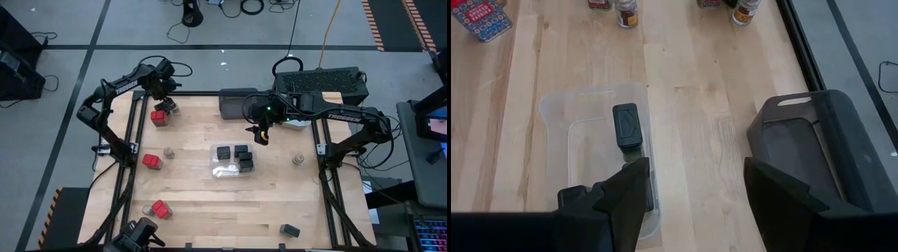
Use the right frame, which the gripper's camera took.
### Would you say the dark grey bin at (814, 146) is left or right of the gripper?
Pretty sure it's right.

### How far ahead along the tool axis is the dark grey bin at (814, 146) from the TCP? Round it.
Still 10 inches.

